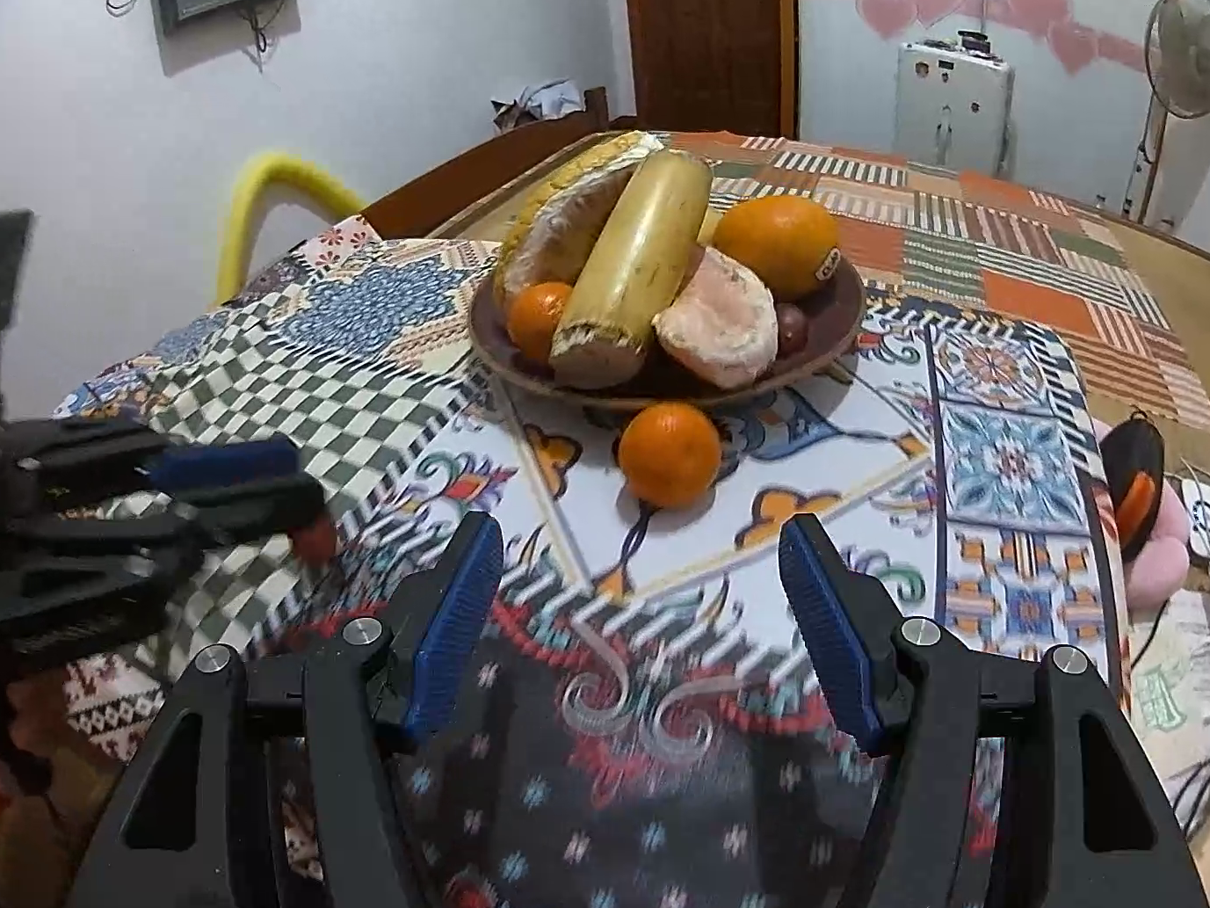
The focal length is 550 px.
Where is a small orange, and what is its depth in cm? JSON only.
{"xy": [670, 446], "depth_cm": 17.0}
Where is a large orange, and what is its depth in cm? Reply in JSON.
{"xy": [782, 239], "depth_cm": 23.7}
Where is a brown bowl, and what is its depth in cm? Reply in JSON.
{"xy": [836, 311], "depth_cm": 24.1}
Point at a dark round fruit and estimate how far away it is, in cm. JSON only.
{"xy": [792, 319], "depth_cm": 22.3}
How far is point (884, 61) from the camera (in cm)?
156.0
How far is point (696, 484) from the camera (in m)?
0.174
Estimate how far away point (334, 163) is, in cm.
124.7
